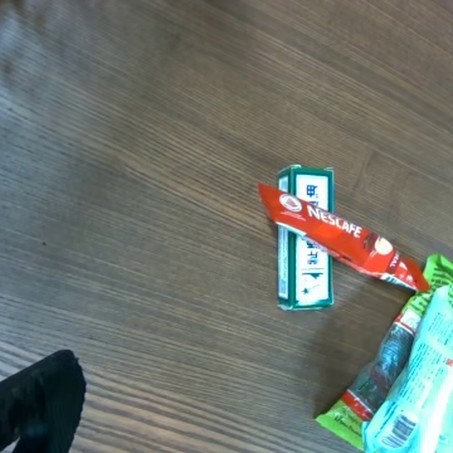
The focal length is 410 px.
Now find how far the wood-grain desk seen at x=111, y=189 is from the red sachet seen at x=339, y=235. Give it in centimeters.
approx. 15.2 centimeters

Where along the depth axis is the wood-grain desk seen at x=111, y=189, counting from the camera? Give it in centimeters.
approx. 26.2 centimeters

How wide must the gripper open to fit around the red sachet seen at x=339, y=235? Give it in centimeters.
approx. 2.5 centimeters

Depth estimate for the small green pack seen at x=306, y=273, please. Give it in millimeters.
approx. 272 millimeters

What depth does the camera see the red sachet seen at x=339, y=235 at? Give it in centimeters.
approx. 27.7 centimeters

